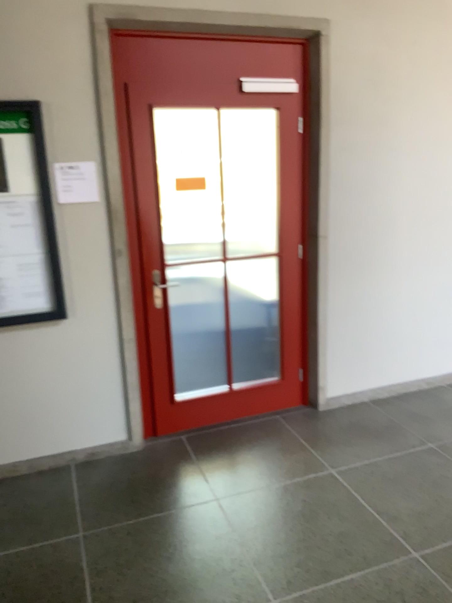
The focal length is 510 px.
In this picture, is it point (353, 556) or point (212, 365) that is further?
point (212, 365)

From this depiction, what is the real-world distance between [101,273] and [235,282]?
32.9 inches

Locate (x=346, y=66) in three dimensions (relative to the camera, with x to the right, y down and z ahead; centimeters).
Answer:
(74, -140, 311)

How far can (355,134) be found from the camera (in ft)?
10.6

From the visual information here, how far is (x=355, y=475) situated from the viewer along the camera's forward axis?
2738 mm

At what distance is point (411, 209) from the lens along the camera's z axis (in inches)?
137

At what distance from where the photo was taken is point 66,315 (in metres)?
2.84

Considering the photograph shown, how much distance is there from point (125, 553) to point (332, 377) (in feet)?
6.21

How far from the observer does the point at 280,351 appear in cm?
350

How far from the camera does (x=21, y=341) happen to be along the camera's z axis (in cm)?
279

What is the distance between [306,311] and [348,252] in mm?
488

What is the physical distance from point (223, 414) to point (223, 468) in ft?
1.84

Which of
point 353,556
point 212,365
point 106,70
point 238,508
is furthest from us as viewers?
point 212,365

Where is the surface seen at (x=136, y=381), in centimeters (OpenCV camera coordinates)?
(-53, 52, 305)

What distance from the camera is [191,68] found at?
9.36 ft

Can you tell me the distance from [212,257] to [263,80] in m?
1.08

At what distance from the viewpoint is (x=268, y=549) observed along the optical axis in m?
2.24

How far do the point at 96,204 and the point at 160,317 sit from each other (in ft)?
2.54

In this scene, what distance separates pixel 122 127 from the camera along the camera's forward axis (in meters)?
2.75

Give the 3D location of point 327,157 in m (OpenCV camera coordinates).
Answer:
(0.65, -0.87, 3.20)

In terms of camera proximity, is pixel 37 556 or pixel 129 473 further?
pixel 129 473

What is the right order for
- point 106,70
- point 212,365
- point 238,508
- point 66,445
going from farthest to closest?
point 212,365 > point 66,445 > point 106,70 > point 238,508

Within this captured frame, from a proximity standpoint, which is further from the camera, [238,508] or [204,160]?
[204,160]
